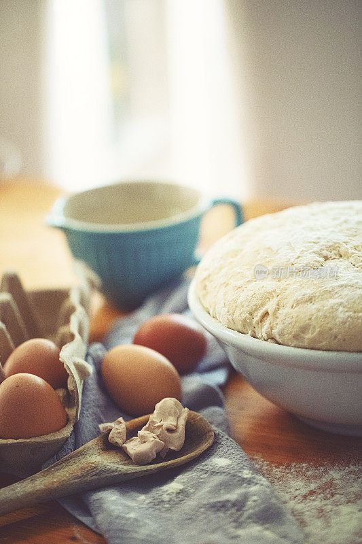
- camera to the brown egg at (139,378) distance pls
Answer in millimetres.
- Roughly 526 millimetres.
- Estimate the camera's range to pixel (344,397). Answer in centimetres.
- Approximately 46.1 centimetres.
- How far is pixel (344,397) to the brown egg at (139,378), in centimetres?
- About 13.7 centimetres, straight-line.
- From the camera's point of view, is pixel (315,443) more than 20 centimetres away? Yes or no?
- yes
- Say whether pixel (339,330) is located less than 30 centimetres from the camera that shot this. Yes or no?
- no
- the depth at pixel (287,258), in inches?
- Around 19.6 inches.
